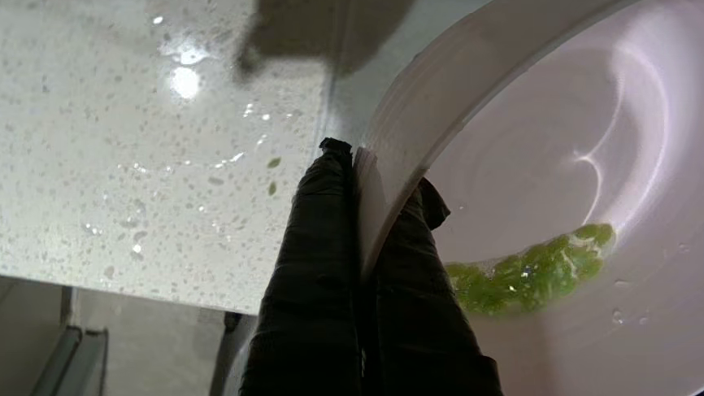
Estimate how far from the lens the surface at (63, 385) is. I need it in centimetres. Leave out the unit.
111.1
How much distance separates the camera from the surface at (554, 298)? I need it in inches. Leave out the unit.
7.0
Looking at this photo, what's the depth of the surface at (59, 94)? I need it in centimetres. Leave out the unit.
26.1
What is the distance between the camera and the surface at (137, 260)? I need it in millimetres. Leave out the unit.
305
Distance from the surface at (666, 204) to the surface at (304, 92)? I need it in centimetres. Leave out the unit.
18.1
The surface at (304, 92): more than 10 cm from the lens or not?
yes
